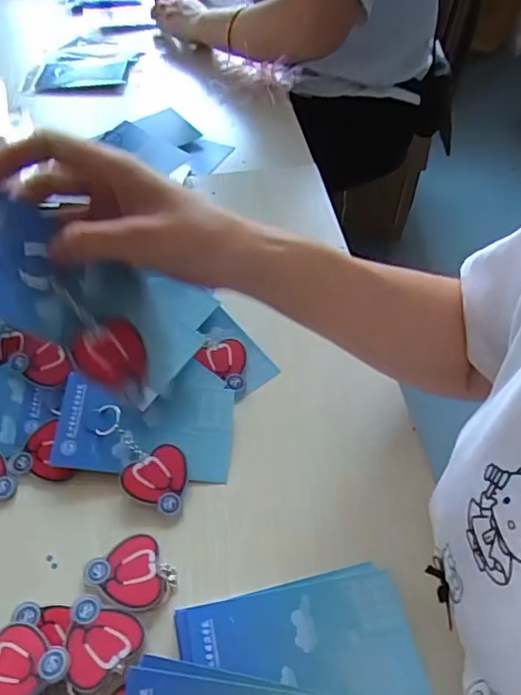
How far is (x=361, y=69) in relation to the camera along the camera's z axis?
3.445 feet

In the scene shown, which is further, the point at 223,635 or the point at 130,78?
the point at 130,78

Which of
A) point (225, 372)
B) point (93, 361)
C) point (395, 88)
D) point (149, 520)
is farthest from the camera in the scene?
point (395, 88)

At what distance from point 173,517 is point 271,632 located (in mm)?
107

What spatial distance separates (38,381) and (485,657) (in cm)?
36.9

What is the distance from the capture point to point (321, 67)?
0.963 meters

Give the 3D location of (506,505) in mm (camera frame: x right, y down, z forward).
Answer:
(116, 75, 251)

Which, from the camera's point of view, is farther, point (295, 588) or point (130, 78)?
point (130, 78)

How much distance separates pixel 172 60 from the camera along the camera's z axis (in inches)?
43.48

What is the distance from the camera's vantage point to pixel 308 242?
0.333 metres

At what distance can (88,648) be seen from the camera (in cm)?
30.8

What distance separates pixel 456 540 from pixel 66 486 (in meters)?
0.280

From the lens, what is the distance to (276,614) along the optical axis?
12.71 inches

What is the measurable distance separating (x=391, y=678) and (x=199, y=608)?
0.405 feet

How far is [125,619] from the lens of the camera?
0.323 m

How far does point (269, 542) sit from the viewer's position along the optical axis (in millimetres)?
375

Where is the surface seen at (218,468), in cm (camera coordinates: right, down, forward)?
(-3.4, 9.5, 40.7)

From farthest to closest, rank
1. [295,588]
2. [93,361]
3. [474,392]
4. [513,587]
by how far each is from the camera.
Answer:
1. [474,392]
2. [295,588]
3. [93,361]
4. [513,587]

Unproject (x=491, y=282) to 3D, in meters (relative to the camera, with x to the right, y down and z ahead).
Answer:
(0.144, -0.039, 0.350)

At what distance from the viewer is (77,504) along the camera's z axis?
38.7cm

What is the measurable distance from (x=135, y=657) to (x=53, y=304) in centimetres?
21.9

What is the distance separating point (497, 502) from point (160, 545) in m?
0.223
